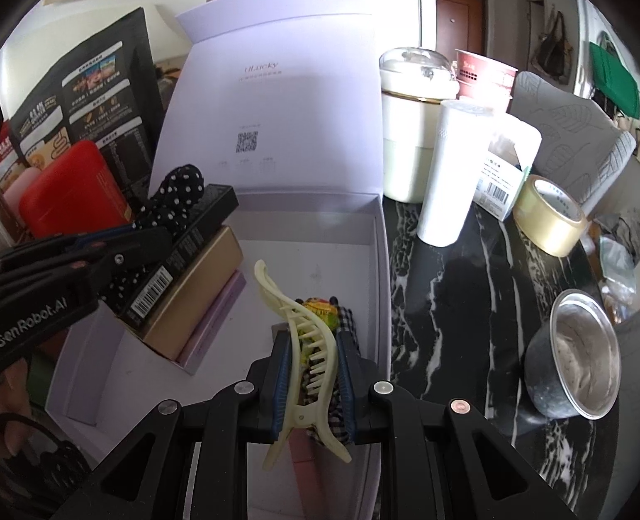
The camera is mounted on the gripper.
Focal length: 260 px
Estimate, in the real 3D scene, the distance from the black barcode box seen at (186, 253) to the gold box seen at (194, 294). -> 28mm
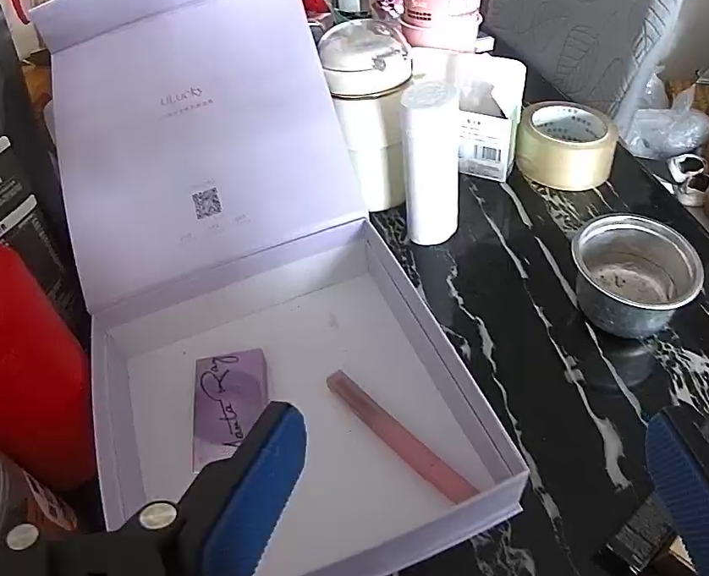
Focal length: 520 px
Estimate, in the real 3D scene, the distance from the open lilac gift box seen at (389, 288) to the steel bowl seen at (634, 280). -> 200mm
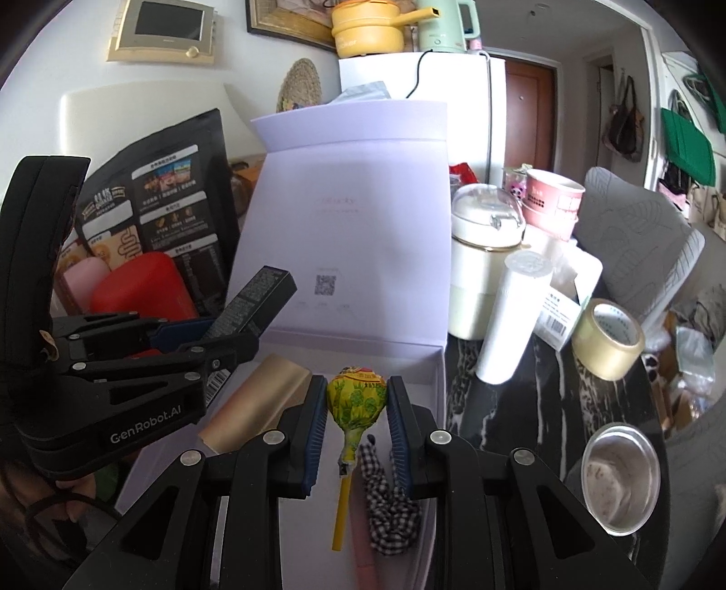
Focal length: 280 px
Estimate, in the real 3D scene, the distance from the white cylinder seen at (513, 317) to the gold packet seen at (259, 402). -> 217mm
